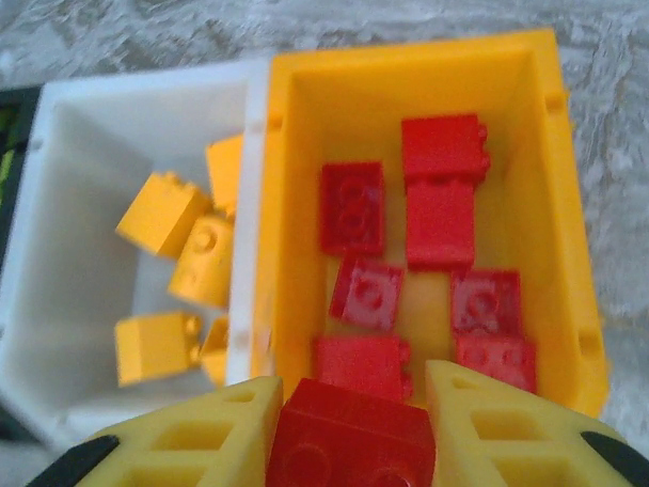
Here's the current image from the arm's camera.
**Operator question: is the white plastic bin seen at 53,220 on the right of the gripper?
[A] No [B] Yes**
[A] No

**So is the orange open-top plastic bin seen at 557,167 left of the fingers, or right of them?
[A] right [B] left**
[A] right

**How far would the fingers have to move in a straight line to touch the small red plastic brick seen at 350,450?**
2 cm.

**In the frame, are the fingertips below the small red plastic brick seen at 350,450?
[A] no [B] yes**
[A] no

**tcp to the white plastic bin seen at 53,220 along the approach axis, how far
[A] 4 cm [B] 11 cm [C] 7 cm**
[B] 11 cm

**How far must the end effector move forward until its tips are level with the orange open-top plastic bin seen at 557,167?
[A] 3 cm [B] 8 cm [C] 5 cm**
[B] 8 cm

